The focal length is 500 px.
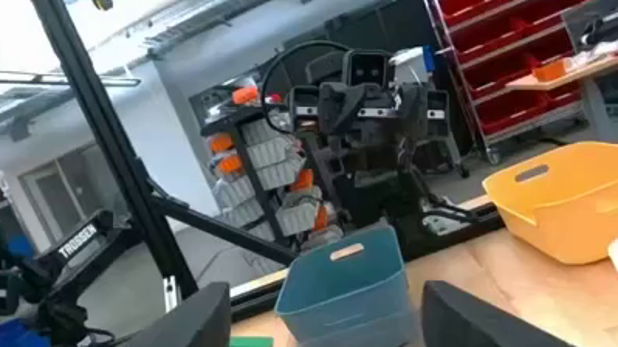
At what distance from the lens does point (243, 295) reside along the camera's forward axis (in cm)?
80.6

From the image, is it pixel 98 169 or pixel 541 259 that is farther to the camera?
pixel 98 169

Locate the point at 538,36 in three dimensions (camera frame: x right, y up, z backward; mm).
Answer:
(1597, 952, -3694)

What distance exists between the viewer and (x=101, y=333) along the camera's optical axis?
0.811 meters

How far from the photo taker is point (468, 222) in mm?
720

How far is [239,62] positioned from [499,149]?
2.448m

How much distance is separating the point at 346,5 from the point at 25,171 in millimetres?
3279

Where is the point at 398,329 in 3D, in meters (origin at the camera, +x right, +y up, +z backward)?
(0.086, -0.151, -0.481)

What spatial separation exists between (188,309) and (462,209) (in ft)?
2.311

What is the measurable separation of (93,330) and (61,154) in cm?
428.2

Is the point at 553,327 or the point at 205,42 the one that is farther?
the point at 205,42

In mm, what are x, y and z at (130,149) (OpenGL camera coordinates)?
(-270, 36, -746)

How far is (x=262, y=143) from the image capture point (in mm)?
2916

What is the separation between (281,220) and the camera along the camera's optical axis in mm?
2998

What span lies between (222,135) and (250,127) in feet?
0.552

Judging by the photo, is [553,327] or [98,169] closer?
[553,327]

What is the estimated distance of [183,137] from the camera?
194.26 inches

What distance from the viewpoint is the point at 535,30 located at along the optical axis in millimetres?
3730

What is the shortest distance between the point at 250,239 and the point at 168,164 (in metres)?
4.378

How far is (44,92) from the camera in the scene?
4585 millimetres

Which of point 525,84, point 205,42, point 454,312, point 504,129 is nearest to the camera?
point 454,312

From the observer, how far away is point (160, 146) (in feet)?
16.107

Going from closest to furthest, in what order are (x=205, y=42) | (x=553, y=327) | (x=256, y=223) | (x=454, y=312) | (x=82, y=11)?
1. (x=454, y=312)
2. (x=553, y=327)
3. (x=256, y=223)
4. (x=82, y=11)
5. (x=205, y=42)
